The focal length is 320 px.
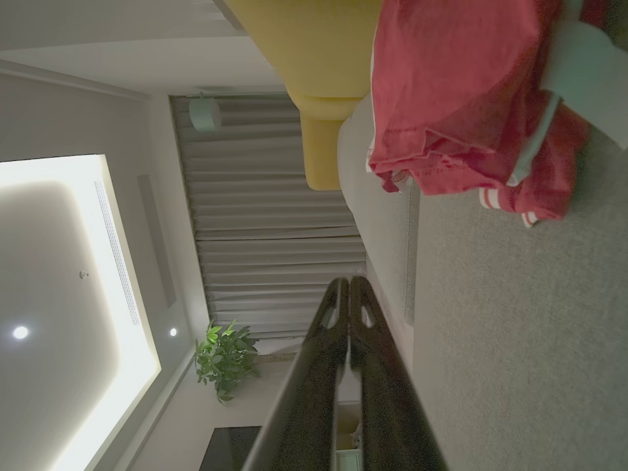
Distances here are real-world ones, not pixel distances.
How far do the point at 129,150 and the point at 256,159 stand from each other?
1.191 metres

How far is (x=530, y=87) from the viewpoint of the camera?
12.5 cm

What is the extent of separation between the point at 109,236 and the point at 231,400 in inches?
76.19

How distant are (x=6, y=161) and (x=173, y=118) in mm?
1704

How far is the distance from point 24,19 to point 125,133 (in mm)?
1576

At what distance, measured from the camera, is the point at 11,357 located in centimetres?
207.2

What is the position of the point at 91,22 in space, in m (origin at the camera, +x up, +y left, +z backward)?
(1.009, 1.050, -1.661)

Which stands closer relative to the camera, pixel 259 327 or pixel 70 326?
pixel 70 326

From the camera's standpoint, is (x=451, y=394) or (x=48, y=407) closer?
(x=451, y=394)

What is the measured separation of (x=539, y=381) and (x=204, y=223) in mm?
4003

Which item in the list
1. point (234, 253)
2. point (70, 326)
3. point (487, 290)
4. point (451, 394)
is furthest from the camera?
point (234, 253)

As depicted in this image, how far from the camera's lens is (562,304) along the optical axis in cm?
13.6

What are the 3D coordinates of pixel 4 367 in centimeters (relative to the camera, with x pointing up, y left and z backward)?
(-81.2, 189.7, -202.1)

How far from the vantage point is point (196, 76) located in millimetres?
2576

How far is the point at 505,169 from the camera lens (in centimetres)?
12.5

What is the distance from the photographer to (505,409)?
178 mm

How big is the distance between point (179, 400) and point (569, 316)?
3.892 meters

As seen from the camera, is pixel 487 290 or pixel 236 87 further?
pixel 236 87

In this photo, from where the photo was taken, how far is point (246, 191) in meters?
3.780

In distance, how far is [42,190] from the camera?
94.22 inches

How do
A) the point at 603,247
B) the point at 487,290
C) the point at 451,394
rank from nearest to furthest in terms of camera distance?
the point at 603,247 → the point at 487,290 → the point at 451,394

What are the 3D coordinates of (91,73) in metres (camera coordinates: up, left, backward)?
(1.096, 1.502, -2.378)

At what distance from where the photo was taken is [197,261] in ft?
13.018
